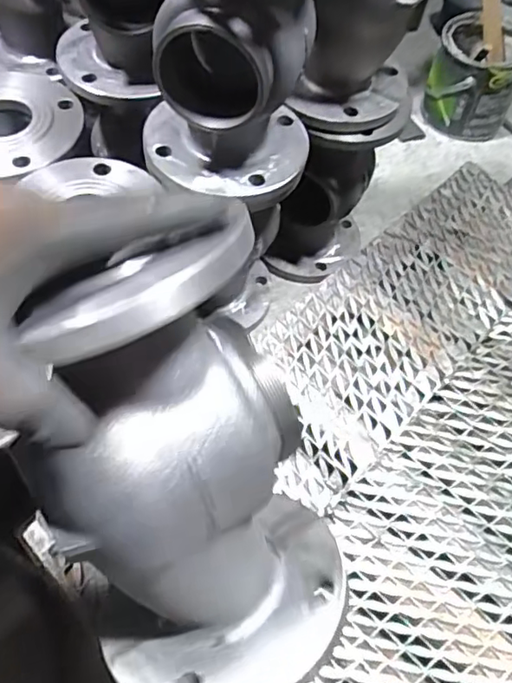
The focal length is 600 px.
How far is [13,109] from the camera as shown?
66.2 centimetres

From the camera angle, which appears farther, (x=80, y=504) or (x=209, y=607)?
(x=209, y=607)

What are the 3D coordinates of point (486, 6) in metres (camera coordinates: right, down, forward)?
(0.400, -0.583, 1.025)

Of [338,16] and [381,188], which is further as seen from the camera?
[381,188]

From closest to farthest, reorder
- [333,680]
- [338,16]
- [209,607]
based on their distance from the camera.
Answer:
[209,607], [333,680], [338,16]

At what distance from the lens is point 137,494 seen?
297 millimetres

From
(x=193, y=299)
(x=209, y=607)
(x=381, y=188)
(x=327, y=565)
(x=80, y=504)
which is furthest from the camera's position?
(x=381, y=188)

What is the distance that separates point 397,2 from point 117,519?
0.540 m

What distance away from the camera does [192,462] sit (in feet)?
1.015

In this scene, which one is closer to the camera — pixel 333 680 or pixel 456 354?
pixel 333 680

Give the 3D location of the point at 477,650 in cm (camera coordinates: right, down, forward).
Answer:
(17.6, 24.5, 50.4)

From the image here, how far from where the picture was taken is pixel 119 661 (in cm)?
40.1

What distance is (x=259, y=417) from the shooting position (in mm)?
338

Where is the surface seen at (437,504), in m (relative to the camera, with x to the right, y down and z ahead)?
(0.163, 0.146, 0.562)

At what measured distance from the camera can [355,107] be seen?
26.98 inches

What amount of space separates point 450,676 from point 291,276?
0.546m

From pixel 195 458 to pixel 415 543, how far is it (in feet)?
1.015

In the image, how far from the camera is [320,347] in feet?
2.073

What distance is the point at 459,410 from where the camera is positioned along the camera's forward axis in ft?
2.010

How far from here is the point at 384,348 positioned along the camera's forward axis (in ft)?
2.096

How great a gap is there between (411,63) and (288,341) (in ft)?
3.850

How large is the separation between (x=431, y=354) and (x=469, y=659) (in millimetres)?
276

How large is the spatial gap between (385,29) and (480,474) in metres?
0.455
